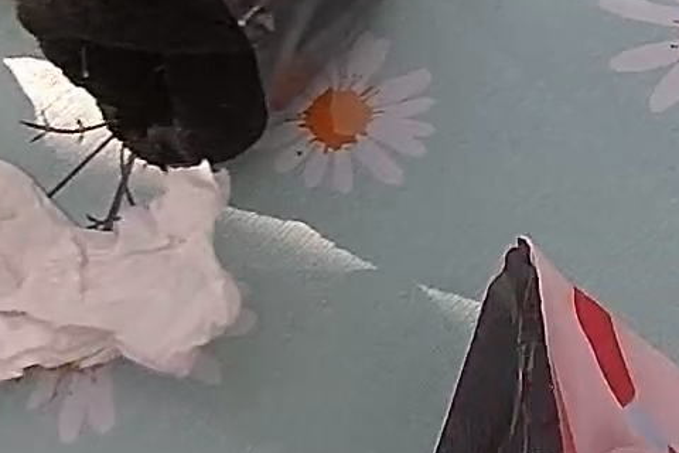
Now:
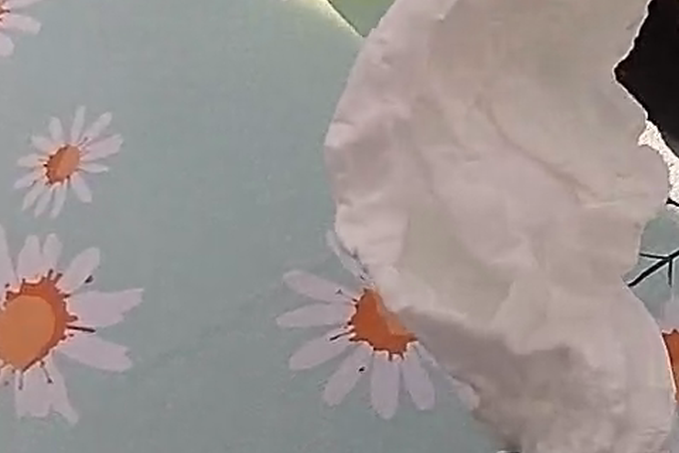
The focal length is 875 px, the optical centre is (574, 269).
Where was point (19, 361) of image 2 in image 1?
out of view
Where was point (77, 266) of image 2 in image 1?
out of view
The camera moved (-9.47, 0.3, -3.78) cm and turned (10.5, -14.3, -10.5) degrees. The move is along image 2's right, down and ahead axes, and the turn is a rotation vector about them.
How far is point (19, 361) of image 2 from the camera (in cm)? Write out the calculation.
In image 1: out of view, so can't triangulate
Depth ≈ 20.0 cm
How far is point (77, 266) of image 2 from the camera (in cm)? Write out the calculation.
In image 1: out of view, so can't triangulate
Depth ≈ 21.4 cm
